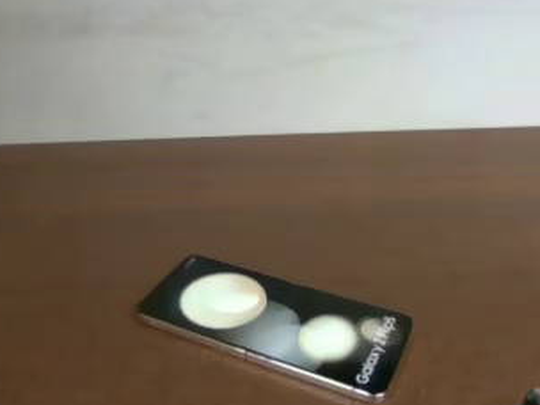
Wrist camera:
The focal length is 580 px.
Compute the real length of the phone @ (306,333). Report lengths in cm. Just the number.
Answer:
16.5
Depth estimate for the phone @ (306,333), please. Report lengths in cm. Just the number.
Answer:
34.9
